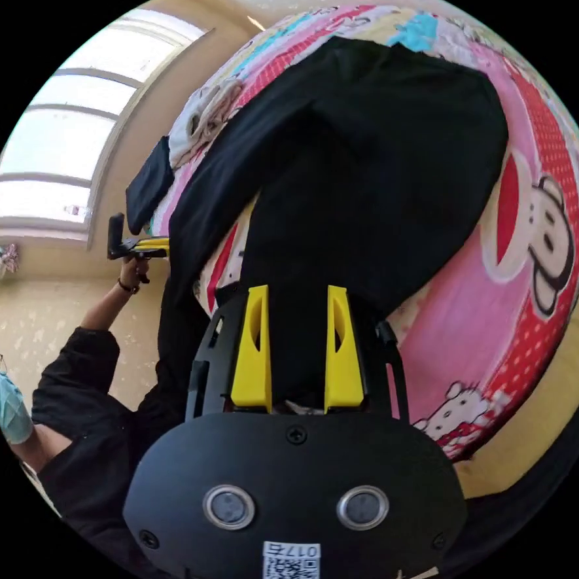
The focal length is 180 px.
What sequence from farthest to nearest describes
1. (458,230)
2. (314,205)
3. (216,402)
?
(314,205), (458,230), (216,402)

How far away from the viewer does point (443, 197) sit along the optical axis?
143 millimetres

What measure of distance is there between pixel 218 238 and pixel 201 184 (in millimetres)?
137

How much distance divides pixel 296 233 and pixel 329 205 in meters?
0.054

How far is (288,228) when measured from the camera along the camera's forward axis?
221 mm

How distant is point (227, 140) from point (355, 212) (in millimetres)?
313

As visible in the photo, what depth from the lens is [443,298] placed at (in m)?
0.147

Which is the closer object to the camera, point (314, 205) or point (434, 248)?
point (434, 248)

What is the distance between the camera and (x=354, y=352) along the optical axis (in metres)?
0.074

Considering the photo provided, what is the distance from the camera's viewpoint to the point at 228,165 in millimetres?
268

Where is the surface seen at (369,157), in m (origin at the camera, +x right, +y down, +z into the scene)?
(0.099, -0.166, 0.183)

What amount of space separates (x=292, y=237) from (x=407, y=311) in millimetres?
156

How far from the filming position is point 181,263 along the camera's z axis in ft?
1.244

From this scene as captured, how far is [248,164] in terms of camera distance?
9.50 inches

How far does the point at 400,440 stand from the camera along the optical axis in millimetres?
38

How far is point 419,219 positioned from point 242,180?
25.3 centimetres

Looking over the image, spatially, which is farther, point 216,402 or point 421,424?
point 421,424

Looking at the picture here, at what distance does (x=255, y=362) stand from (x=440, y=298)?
0.185 metres

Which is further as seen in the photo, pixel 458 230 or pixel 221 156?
pixel 221 156

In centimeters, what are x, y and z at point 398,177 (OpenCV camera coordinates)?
(12.4, -13.0, 16.6)

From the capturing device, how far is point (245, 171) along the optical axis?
0.248 meters

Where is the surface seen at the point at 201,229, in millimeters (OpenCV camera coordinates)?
(-174, -118, 329)

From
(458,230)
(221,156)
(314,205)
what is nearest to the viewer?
(458,230)
